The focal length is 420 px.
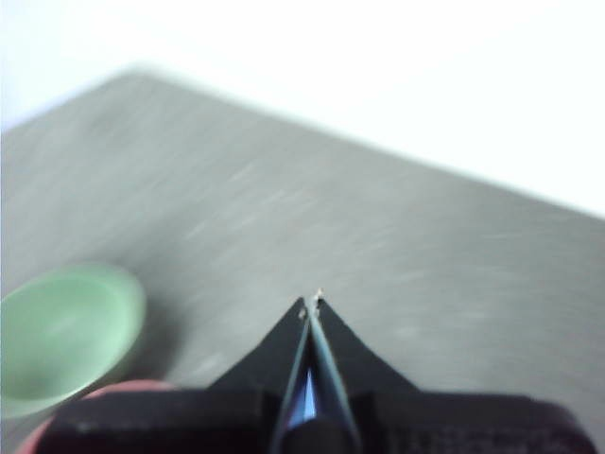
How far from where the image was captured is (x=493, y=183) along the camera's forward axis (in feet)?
2.235

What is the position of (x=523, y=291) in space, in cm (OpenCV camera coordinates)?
(26.4, 8.2, 53.1)

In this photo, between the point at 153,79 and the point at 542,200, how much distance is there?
2.502 feet

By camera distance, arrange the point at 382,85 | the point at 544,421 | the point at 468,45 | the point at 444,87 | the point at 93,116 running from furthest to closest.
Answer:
the point at 93,116 → the point at 382,85 → the point at 444,87 → the point at 468,45 → the point at 544,421

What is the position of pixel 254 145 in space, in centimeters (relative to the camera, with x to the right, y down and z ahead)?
(-9.6, -14.0, 73.8)

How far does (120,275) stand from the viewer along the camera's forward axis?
1.740 feet

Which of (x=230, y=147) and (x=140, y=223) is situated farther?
(x=230, y=147)

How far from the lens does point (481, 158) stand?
27.75 inches

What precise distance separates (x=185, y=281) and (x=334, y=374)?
470 mm

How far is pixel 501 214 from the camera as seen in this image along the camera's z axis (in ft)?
2.074

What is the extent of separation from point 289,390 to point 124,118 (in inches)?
31.77

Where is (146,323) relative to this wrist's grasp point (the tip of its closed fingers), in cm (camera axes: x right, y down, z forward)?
(-18.4, 8.4, 35.0)

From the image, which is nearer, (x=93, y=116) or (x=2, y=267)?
(x=2, y=267)

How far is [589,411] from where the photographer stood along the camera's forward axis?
42.5 centimetres

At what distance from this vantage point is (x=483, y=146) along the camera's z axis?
690 mm

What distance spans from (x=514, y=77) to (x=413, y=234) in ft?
0.858

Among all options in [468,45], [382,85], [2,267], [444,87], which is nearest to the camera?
[2,267]

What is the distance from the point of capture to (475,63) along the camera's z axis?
61.5cm

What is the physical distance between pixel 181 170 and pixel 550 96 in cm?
55.2

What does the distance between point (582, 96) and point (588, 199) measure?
0.167 metres

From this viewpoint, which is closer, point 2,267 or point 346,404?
point 346,404

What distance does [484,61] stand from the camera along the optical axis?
1.993 feet

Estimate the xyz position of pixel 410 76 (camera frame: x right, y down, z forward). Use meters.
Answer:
(0.159, -0.236, 0.676)

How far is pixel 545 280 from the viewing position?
0.545 metres

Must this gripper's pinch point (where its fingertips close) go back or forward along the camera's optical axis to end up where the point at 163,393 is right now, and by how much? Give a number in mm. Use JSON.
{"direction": "back", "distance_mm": 76}

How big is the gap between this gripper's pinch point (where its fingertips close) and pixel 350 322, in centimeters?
37.1

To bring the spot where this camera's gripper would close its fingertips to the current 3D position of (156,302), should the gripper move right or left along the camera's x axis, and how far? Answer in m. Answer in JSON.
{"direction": "left", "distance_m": 0.181}
